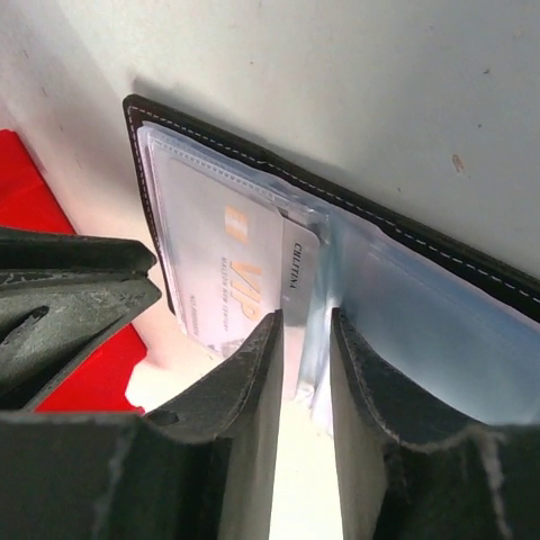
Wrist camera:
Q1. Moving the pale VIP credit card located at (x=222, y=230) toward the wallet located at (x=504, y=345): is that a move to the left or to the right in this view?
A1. Right

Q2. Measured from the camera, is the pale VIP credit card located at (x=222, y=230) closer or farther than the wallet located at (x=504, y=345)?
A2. Farther

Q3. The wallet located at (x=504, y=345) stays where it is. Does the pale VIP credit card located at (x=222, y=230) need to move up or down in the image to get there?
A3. Down

